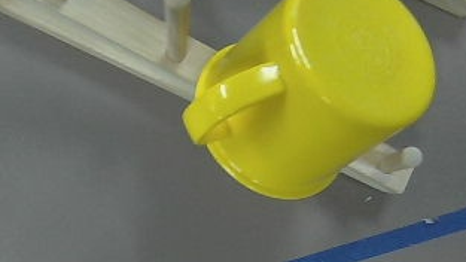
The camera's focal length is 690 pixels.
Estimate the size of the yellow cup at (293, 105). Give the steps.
Physical size ~ 9.4 cm
Opposite edges: (223, 166), (407, 10)
Size in the image = sqrt((407 - 223)**2 + (166 - 10)**2) = 241 px
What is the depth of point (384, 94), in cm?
24.7
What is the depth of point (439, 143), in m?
0.352
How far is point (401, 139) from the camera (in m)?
0.353
